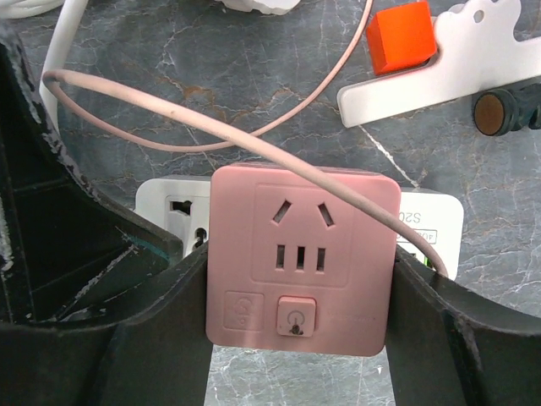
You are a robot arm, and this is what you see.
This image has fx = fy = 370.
Q1. Would sliding the square pink socket a little rightward in the image bring it nearer to the white socket strip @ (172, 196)?
A. no
B. yes
A1. A

Q2. Which of the white socket strip or the square pink socket would a right-to-left scan of the image pass over first?
A. the square pink socket
B. the white socket strip
A2. A

Q3. Is the orange cube @ (401, 31) neither left of the centre nor in the exact middle of the photo?
A. yes
B. no
A3. A

Q4. If the gripper always grabs whichever remaining object is closest to the camera, would it grab the square pink socket later than the orange cube @ (401, 31)?
A. yes
B. no
A4. B

Q5. If a radar at the camera scanned the scene, which of the white socket strip or the square pink socket would give the longer echo delay?
A. the white socket strip
B. the square pink socket
A5. A

Q6. Suppose a robot drags the orange cube @ (401, 31) a little to the right. Relative to the image, is that toward the centre or away from the centre?
A. toward the centre
B. away from the centre
A6. B

